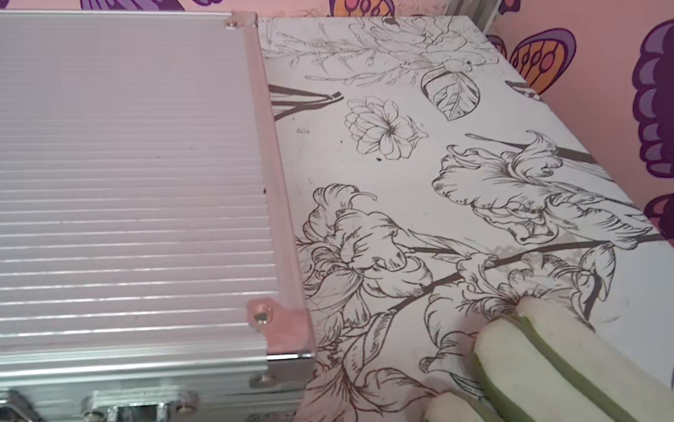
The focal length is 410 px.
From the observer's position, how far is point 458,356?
0.671ft

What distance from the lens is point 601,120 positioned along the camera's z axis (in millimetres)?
375

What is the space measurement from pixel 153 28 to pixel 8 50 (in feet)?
0.251

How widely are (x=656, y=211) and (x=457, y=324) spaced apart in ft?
0.672

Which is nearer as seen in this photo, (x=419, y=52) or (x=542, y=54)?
(x=419, y=52)

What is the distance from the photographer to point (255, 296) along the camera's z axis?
0.417 feet

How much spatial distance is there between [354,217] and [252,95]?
0.090 metres

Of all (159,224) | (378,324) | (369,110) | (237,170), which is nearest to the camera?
(159,224)

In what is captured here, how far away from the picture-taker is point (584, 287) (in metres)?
0.251

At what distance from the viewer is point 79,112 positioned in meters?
0.164

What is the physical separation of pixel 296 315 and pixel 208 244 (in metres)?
0.039

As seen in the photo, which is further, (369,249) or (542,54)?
(542,54)

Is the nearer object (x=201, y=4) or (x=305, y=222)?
(x=305, y=222)

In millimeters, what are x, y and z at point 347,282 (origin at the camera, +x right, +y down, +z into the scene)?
(4, 35, 217)

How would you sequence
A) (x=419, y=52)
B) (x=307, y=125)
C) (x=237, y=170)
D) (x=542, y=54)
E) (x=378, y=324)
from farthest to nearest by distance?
(x=542, y=54), (x=419, y=52), (x=307, y=125), (x=378, y=324), (x=237, y=170)

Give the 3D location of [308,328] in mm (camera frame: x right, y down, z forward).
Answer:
(-9, 33, 123)

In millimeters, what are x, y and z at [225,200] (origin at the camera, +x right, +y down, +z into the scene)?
(-43, -4, 150)

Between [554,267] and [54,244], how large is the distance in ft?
0.820

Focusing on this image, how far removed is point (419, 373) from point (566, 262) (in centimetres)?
11.7

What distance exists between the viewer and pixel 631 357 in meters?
0.228

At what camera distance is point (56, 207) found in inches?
5.14

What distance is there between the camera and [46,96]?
0.167 meters

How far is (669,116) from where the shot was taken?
1.085 feet
